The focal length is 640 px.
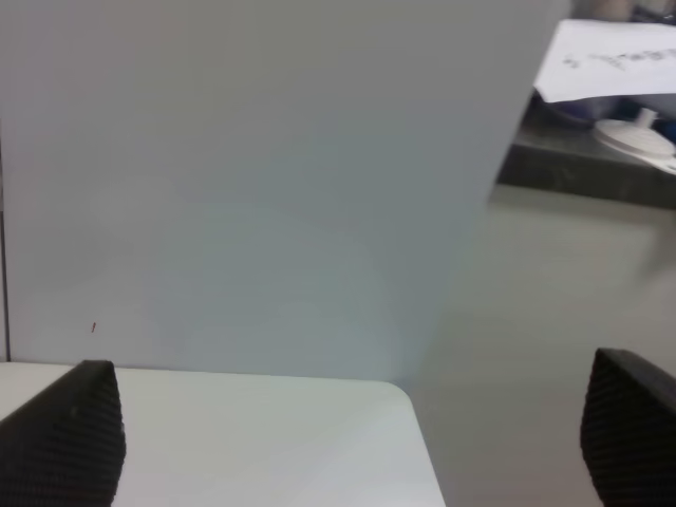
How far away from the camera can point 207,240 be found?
0.51m

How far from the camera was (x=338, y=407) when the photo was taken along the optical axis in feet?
1.95

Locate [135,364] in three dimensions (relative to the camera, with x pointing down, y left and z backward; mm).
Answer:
(98, 182, -575)

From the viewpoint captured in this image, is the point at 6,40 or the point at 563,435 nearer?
the point at 6,40

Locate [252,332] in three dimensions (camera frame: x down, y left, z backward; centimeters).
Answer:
(6.9, 7.8, -57.4)

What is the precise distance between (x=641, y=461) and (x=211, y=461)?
0.44 meters

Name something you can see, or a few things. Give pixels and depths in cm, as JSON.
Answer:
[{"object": "dark shelf", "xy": [590, 174], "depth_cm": 57.4}]

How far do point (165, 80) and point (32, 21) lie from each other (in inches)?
3.26

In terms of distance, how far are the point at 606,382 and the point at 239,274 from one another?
0.44 metres

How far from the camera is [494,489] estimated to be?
837 millimetres

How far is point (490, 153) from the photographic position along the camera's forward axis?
0.50 metres

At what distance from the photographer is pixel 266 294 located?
550 mm

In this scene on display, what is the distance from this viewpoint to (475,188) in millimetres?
515

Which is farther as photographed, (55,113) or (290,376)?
(290,376)

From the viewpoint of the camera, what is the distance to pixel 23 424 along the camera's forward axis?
0.300 feet

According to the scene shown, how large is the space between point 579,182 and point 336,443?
313 mm

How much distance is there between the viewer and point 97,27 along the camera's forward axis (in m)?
0.40

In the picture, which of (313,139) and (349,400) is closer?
(313,139)
